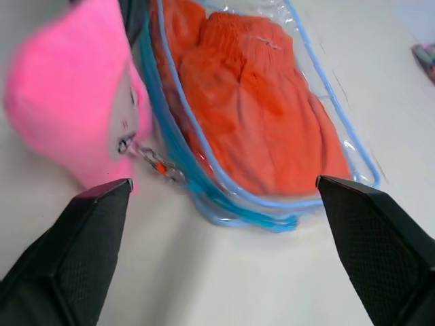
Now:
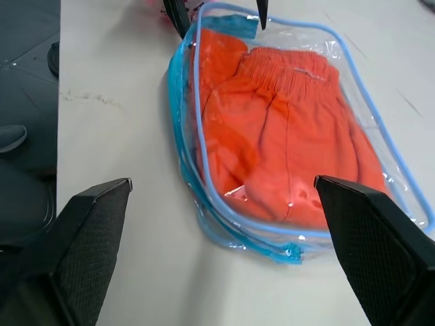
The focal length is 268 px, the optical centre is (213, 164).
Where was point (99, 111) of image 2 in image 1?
out of view
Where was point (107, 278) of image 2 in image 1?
on the gripper
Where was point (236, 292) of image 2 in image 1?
out of view
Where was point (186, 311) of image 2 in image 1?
out of view
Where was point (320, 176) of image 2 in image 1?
on the gripper
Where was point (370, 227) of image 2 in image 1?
on the gripper
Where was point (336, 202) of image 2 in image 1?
on the gripper
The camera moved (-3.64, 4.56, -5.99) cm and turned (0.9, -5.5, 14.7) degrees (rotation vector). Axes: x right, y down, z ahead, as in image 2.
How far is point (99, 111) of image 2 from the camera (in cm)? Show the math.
Match in image 1: out of view, so can't triangulate
Estimated depth ~ 22.6 cm
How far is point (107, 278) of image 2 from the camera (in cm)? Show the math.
Match in image 1: it moves with the camera, so can't triangulate
Estimated depth ~ 7.8 cm
